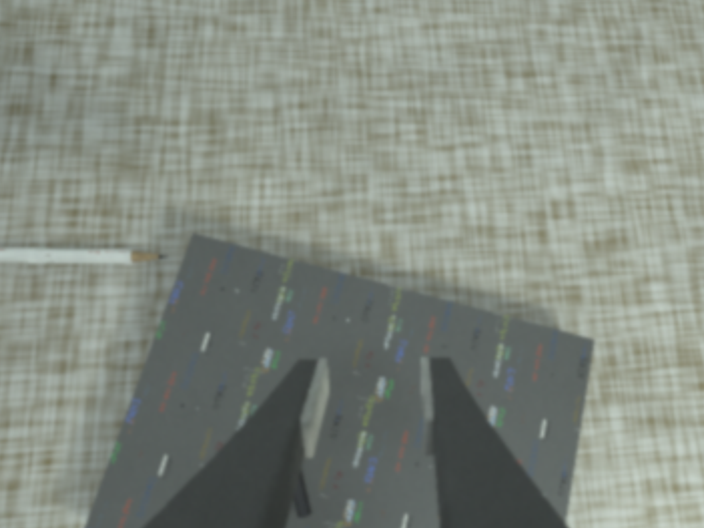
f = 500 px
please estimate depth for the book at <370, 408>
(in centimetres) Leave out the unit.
22.9
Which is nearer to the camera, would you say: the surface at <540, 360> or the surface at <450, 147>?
surface at <540, 360>
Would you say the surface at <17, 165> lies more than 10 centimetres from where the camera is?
yes
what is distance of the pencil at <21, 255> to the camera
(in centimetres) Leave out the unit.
26.0
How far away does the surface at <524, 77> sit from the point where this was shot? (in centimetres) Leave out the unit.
28.4
